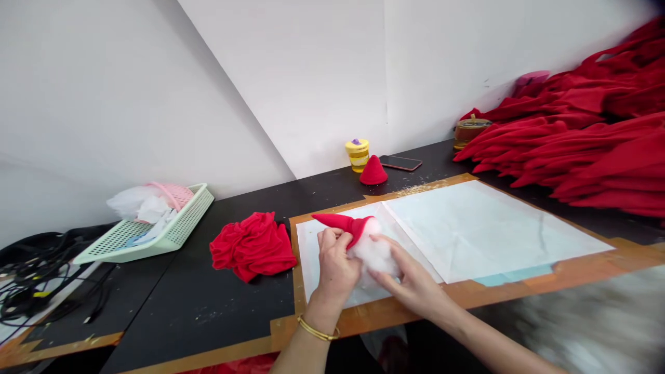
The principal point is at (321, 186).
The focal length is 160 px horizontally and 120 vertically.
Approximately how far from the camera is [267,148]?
1.943 feet

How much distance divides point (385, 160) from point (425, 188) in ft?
0.97

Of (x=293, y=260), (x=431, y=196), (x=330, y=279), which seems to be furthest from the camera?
(x=431, y=196)

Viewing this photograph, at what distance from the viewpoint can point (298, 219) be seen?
50.0cm

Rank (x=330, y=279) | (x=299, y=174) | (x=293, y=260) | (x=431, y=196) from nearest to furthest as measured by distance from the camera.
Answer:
1. (x=330, y=279)
2. (x=293, y=260)
3. (x=431, y=196)
4. (x=299, y=174)

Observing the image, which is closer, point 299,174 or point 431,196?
point 431,196

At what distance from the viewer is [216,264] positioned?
0.36m

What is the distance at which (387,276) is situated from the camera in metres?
0.23

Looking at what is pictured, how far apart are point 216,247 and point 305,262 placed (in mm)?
197

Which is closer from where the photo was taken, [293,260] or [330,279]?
[330,279]

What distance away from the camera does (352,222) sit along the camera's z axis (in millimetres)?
303

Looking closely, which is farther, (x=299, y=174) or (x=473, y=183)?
(x=299, y=174)

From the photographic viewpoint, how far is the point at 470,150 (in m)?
0.51

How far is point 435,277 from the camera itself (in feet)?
0.95

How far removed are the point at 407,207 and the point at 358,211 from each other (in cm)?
12.7

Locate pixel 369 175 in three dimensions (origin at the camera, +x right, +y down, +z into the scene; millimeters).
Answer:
(154, -47, 520)

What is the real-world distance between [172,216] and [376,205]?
64.5 centimetres

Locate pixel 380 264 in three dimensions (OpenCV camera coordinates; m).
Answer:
(0.086, 0.150, 0.236)

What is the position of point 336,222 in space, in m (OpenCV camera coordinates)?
(0.029, 0.093, 0.321)

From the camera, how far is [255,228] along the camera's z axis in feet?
1.21

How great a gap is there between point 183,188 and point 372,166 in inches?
27.60

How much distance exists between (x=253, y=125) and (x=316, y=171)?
31.1 centimetres

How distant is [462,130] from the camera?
545 mm
